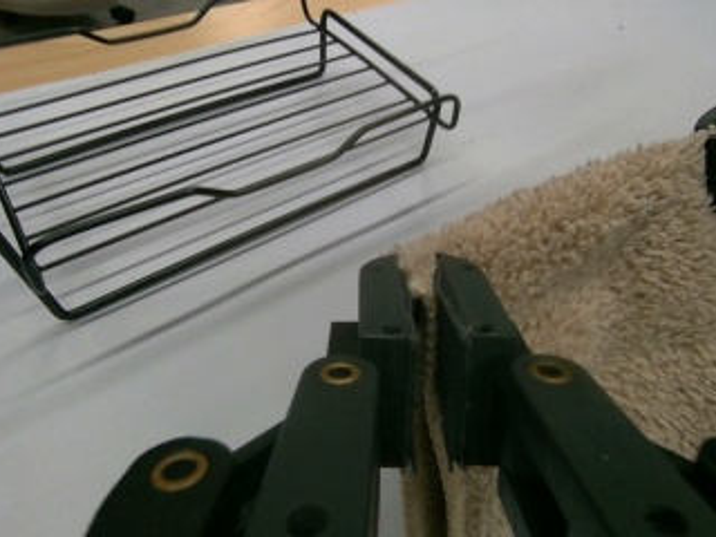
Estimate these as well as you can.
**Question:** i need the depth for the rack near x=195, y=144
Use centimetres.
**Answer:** 27.5 centimetres.

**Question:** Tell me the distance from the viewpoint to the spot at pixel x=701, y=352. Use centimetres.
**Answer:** 12.6 centimetres.

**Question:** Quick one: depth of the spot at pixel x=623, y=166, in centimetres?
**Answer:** 11.7 centimetres.

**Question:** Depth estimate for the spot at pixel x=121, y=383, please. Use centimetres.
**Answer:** 18.5 centimetres.

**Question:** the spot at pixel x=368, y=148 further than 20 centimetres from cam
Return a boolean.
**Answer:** True

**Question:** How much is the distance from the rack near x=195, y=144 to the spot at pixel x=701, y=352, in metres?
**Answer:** 0.254 metres.

